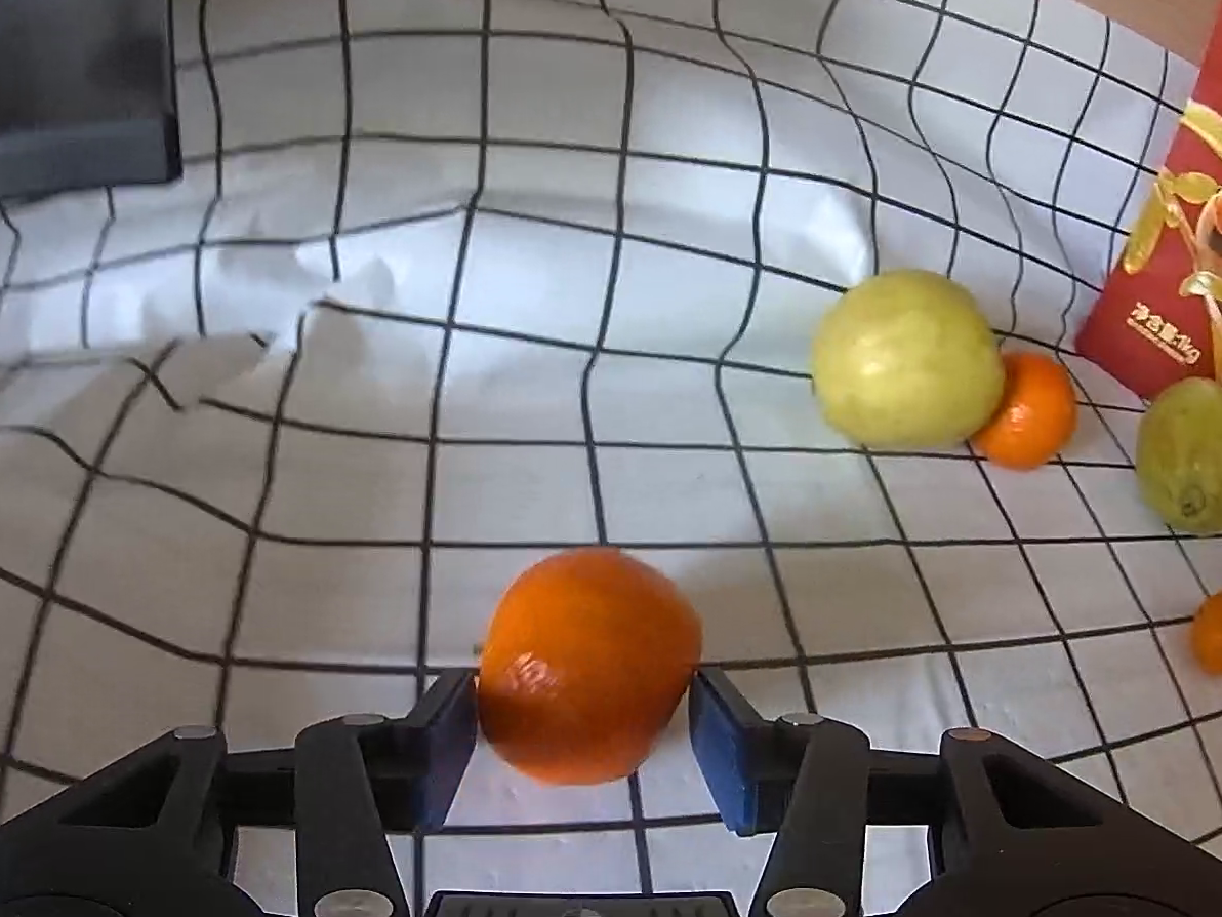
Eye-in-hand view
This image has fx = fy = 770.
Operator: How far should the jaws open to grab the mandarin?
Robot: 1.5 in
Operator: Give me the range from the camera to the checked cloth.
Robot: 6.7 in
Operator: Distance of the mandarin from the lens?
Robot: 5.1 in
